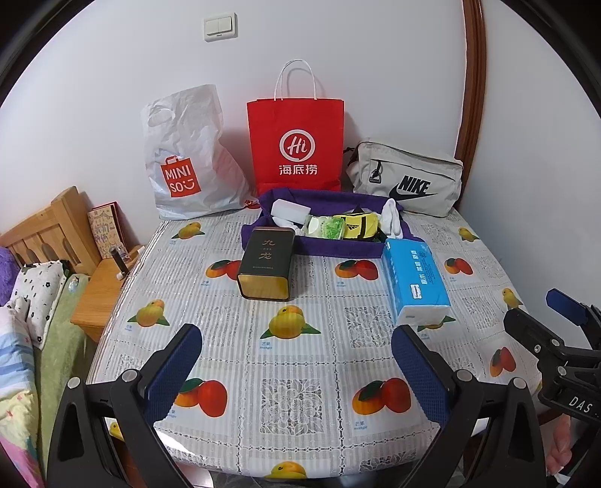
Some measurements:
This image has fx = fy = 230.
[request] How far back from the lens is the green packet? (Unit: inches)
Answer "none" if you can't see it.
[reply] The z-distance from the camera to the green packet is 18.1 inches.
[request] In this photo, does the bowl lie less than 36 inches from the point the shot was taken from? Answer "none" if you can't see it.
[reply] none
